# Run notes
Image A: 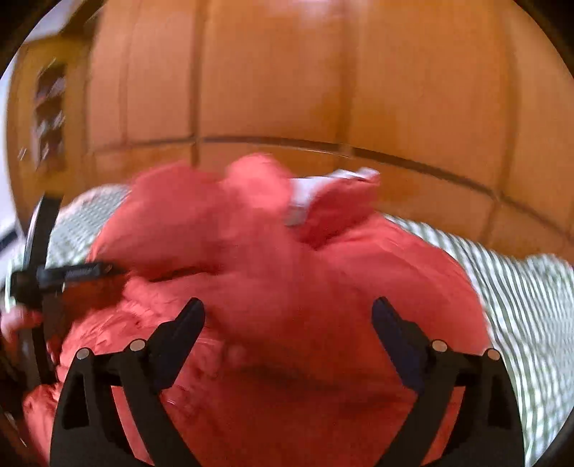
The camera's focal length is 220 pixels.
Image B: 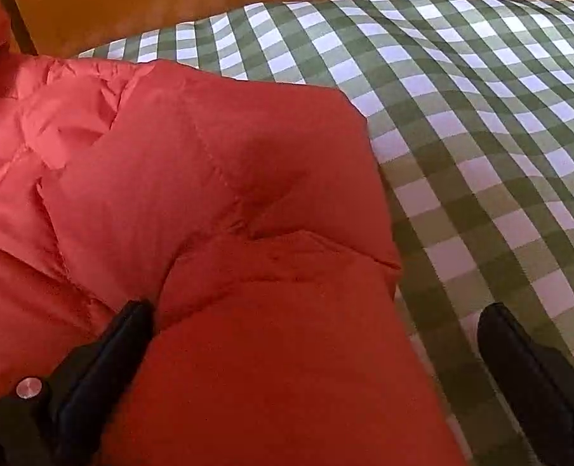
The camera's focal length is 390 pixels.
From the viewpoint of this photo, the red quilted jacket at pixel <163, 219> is 12.3 centimetres away.
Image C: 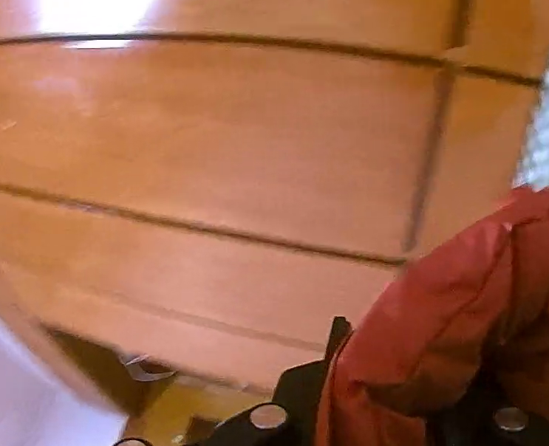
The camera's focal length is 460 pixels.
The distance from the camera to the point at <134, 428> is 267.8 centimetres.
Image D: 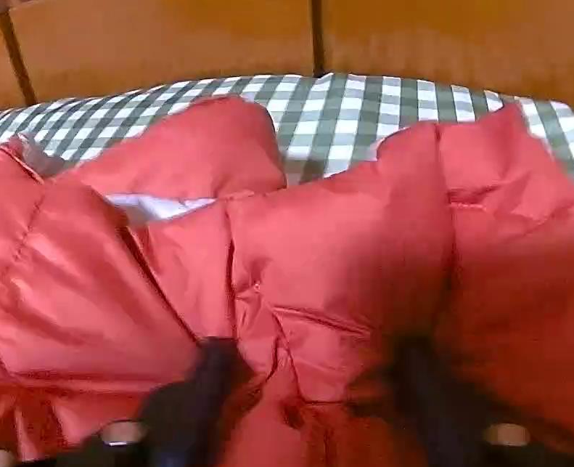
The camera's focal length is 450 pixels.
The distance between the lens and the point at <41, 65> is 48.1 centimetres.
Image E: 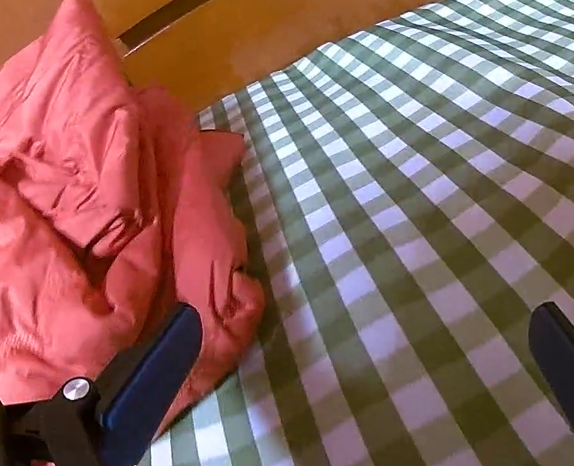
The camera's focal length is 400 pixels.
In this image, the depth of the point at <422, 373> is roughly 12.2 centimetres.
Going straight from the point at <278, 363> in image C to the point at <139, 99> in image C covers 80.3 centimetres.
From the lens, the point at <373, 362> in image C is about 8.1 centimetres away.
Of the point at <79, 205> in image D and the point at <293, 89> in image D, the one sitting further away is the point at <293, 89> in image D.
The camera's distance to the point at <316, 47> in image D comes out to 39.1 centimetres.
